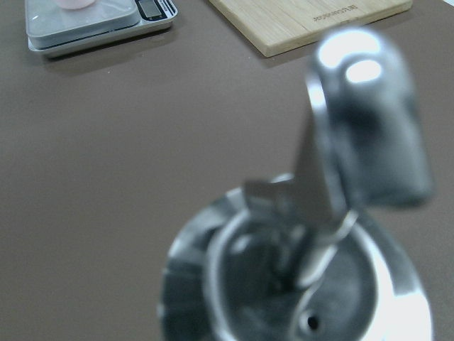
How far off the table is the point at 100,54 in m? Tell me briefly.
The point at 100,54 is 0.000 meters above the table.

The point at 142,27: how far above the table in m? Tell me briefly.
The point at 142,27 is 0.017 meters above the table.

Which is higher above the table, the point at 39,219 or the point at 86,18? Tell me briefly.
The one that's higher is the point at 86,18.

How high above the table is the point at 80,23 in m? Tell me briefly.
The point at 80,23 is 0.037 meters above the table.

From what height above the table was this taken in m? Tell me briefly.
The camera is 0.245 meters above the table.

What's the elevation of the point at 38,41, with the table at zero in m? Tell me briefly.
Relative to the table, the height of the point at 38,41 is 0.031 meters.

